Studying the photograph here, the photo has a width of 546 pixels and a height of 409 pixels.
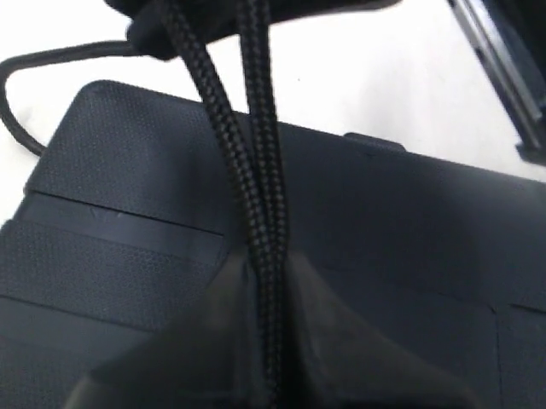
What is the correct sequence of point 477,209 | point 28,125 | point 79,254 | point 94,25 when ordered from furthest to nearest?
point 94,25
point 28,125
point 477,209
point 79,254

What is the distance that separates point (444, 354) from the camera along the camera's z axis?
0.471ft

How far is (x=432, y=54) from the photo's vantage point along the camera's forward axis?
0.293m

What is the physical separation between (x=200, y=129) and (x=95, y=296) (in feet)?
0.246

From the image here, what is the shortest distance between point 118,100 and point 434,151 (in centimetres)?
18.1

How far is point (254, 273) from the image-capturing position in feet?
0.326

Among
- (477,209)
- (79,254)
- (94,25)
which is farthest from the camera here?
(94,25)

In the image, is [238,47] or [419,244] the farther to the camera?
[238,47]

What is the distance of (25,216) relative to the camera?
151 millimetres

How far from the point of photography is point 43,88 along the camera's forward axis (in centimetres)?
25.6

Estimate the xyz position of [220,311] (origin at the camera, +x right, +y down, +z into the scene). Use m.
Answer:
(-0.010, 0.024, 0.079)

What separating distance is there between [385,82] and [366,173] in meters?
0.128

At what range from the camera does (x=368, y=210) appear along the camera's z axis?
6.52 inches

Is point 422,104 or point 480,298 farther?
point 422,104

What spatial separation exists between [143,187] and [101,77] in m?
0.135

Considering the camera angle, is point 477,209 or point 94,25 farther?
point 94,25

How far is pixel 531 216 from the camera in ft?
0.562

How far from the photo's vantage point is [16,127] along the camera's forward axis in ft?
0.773

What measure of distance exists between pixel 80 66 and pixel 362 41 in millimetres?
187

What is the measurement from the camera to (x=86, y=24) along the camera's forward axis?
0.283 metres

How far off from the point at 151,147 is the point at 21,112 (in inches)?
5.01

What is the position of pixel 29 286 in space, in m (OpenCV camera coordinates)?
(-0.080, 0.034, 0.140)

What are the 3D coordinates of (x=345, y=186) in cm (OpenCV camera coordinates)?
(3.0, 0.0, 16.9)
